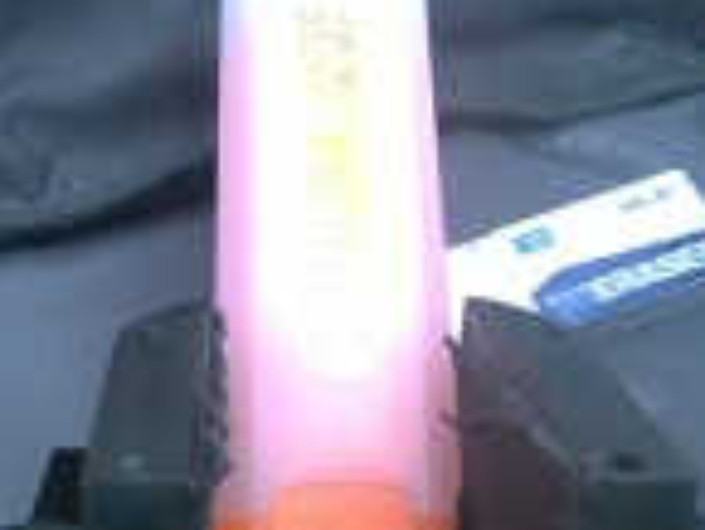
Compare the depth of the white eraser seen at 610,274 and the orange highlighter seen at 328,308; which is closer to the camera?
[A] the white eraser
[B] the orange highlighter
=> [B] the orange highlighter
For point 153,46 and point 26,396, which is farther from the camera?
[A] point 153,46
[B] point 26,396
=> [A] point 153,46
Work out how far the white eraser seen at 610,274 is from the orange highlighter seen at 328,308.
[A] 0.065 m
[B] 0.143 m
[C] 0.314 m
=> [A] 0.065 m
